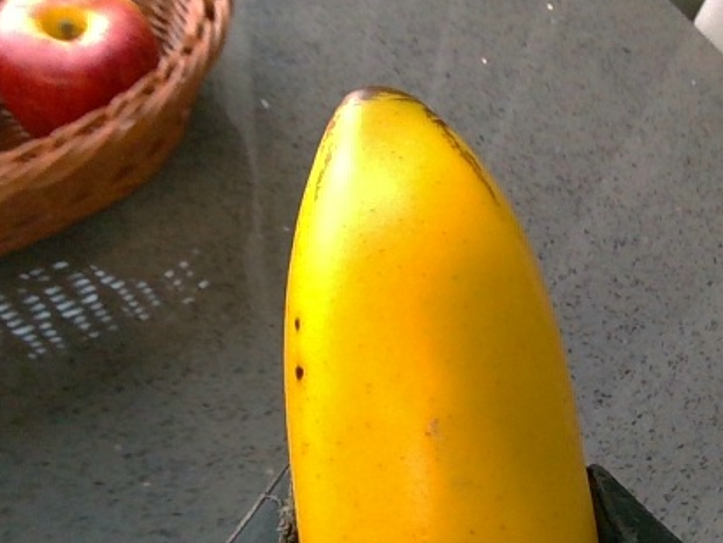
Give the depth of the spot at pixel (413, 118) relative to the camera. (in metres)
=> approx. 0.093 m
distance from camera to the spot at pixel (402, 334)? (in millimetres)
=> approx. 75 mm
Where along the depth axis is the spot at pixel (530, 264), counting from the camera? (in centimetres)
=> approx. 8.6 cm
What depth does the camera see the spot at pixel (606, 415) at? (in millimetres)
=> approx. 302 mm
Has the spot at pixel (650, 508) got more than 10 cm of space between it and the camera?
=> yes
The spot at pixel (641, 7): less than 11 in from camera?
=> no
